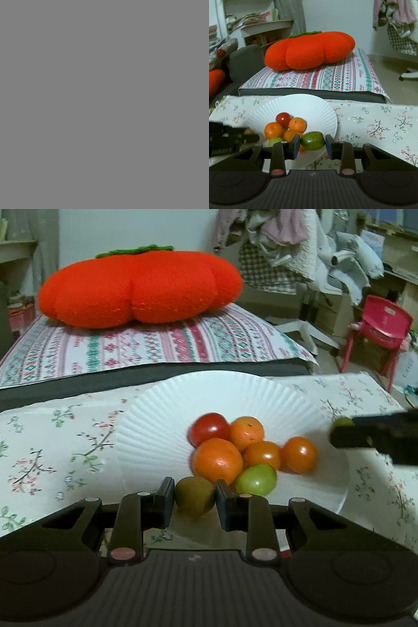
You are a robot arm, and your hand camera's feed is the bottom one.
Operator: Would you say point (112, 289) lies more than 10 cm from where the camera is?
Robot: Yes
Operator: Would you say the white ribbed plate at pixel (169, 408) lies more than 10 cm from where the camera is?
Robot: Yes
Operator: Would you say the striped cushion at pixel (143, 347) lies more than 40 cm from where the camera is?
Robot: No
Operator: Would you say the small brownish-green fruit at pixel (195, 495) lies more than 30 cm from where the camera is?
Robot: No
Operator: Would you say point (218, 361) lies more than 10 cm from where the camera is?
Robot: Yes
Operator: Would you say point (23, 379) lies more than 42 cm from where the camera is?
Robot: No
